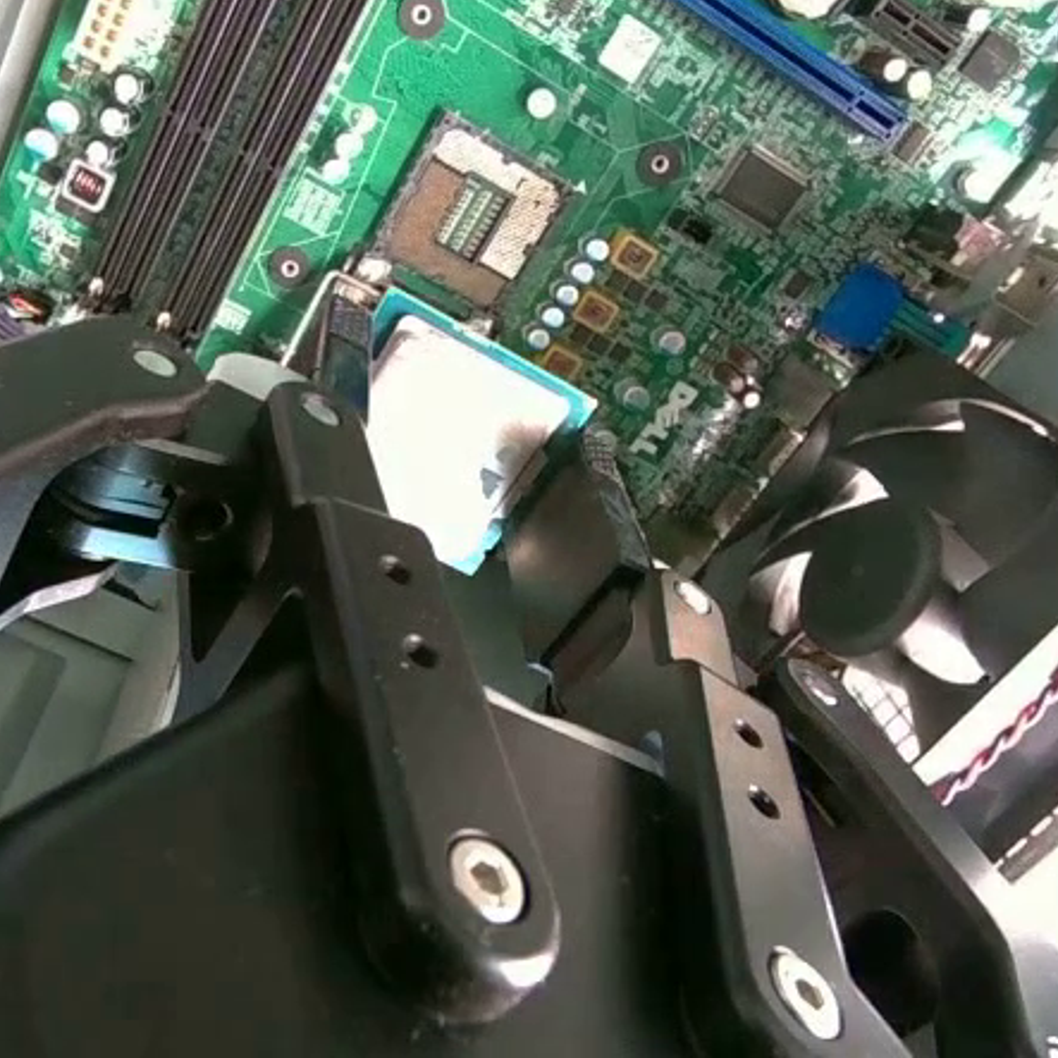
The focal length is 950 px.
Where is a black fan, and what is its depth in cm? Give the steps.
Location: (939, 526)
Endpoints: (842, 657), (1031, 414)
Size in pixels = √((1031 − 842)² + (657 − 414)²) = 308 px
Physical size ≈ 6.2 cm
Distance = focal length × physical size / size in pixels = 950 × 6.2 / 308 = 19.1 cm
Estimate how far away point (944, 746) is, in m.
0.16
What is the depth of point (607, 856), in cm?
8.0
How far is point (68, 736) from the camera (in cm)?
29.9
